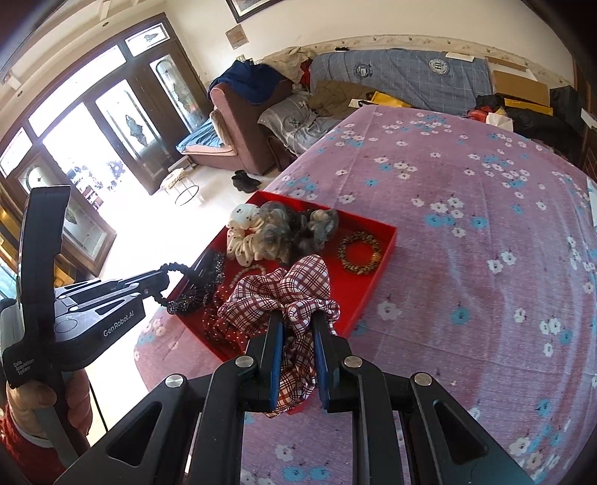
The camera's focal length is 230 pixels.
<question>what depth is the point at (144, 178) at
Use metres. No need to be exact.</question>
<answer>About 2.7 m.</answer>
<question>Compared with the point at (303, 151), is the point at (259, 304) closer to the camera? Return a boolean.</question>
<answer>True</answer>
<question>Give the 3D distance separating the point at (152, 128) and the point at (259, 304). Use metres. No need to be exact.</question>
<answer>About 3.6 m.</answer>
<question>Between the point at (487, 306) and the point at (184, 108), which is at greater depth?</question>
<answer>The point at (184, 108).</answer>
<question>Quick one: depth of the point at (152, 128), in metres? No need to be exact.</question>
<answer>About 2.4 m.</answer>
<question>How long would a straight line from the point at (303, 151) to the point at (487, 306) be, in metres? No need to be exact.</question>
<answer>About 1.5 m.</answer>
